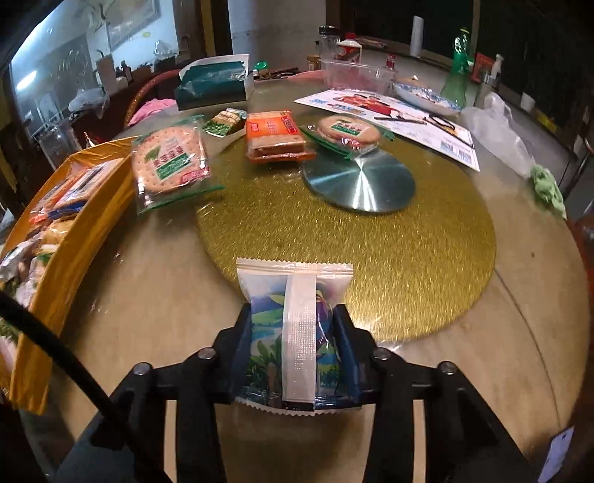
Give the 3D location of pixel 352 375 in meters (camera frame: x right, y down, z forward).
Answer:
(0.021, 0.045, 0.072)

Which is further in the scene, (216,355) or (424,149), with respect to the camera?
(424,149)

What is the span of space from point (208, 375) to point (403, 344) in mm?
129

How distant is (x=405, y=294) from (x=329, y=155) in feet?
0.53

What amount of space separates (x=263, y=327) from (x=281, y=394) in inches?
1.29

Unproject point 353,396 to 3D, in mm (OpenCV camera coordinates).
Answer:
(21, 52, 68)

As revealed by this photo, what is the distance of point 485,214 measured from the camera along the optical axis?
190mm

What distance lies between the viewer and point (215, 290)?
169 mm

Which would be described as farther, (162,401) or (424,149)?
(424,149)

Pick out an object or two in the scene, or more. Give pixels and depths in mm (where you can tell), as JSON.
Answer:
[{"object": "round cracker pack", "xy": [168, 162], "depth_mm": 170}, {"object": "gold turntable", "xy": [371, 253], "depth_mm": 165}, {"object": "small green packet", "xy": [222, 123], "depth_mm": 241}, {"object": "yellow box", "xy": [73, 237]}, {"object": "orange biscuit pack", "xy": [274, 135], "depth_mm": 214}, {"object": "silver disc", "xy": [357, 180], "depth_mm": 205}]

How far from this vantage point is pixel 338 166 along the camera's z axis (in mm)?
217

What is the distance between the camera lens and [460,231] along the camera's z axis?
0.18 metres

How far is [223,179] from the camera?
0.22 metres

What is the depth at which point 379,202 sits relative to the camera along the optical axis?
0.623ft

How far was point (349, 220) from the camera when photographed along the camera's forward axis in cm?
18.3

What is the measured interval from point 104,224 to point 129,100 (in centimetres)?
121.6

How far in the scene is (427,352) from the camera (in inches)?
5.26

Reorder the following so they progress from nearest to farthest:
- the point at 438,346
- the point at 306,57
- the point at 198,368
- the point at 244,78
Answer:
the point at 198,368 < the point at 438,346 < the point at 244,78 < the point at 306,57
